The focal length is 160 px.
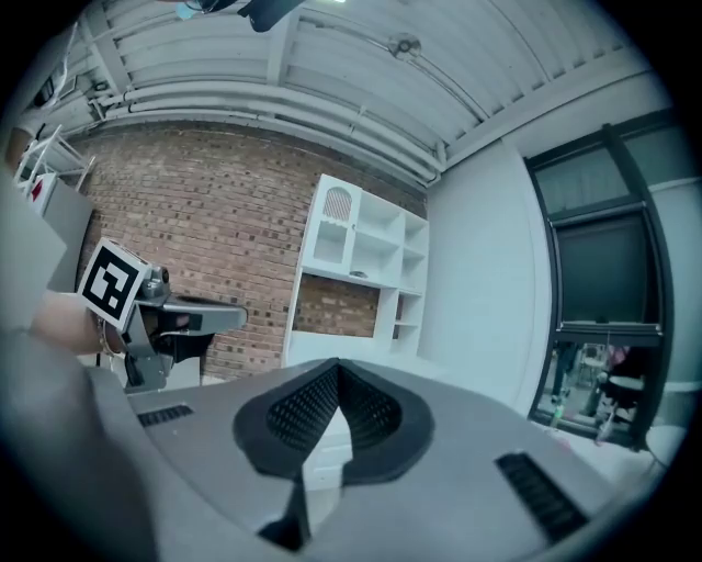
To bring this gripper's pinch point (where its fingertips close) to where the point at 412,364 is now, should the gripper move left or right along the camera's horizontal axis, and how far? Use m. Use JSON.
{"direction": "right", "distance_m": 0.450}

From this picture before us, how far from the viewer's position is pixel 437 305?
139.7 cm

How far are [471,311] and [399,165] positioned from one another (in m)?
1.51

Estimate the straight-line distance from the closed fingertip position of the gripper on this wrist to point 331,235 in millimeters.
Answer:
1013

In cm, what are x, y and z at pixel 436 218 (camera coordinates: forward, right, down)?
(157.9, 97.6, -65.6)

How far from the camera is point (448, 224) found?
4.683 feet

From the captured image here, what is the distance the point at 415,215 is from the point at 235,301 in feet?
4.98

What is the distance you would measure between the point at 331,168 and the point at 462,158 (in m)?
1.33

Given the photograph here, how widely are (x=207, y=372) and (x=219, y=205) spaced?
1217 mm

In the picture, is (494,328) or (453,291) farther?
(453,291)

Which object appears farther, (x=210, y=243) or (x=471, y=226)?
(x=471, y=226)

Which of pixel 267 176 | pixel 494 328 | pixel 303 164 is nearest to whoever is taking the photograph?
pixel 494 328

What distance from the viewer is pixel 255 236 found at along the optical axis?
1.09 meters

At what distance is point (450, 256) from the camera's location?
1.36m

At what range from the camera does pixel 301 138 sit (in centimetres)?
124.2

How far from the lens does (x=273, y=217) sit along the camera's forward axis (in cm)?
114.1

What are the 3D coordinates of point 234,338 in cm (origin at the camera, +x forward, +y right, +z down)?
(99.7, -76.8, 40.6)

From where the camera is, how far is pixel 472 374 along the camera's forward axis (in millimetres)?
946

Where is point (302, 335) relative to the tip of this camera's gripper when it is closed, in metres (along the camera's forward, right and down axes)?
(0.995, -0.287, 0.329)

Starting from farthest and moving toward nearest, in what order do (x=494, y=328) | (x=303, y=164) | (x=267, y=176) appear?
(x=303, y=164) → (x=267, y=176) → (x=494, y=328)

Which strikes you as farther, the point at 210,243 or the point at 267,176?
the point at 267,176

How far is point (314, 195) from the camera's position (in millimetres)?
1153

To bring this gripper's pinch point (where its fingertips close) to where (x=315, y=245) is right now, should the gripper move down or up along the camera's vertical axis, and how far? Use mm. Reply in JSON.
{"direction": "up", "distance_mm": 255}

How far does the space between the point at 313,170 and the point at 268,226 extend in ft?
2.11

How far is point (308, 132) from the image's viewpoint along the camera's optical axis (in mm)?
1145

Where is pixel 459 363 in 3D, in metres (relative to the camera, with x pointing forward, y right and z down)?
(1.066, 0.896, 0.654)

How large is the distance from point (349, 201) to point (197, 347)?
108.8 cm
